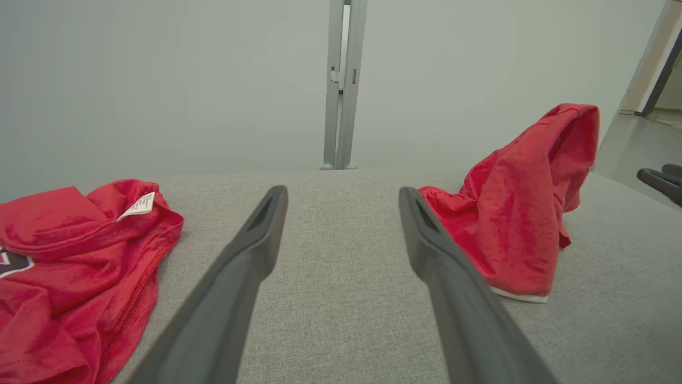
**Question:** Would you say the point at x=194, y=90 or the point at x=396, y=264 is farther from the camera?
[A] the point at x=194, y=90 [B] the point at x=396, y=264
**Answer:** [A]

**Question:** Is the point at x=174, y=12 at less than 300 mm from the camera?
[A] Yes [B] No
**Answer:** [B]

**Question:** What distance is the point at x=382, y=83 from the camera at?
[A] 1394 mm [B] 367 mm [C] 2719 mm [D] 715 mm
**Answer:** [D]

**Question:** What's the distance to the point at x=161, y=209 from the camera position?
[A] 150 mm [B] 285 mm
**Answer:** [B]

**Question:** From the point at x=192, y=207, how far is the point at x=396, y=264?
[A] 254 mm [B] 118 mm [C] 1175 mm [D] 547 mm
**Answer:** [A]

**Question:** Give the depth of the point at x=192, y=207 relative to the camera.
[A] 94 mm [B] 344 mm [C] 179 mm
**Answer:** [B]

